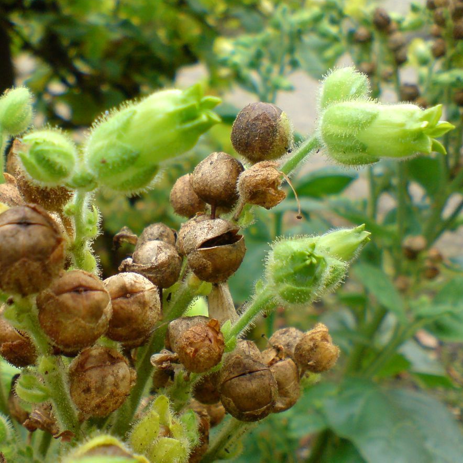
Tell me the width of the green flower bud at (381, 130) in the real world.
0.007 meters.
how long is the hairy flower bud at (146, 136) actually, not in the image
0.018 meters.
width of the hairy flower bud at (146, 136)?
0.008 meters.
Estimate the distance that separates the hairy flower bud at (146, 136) and the green flower bud at (381, 130).
0.035 meters.
Along whichever side is longest, how long is the green flower bud at (381, 130)?
0.019 meters.
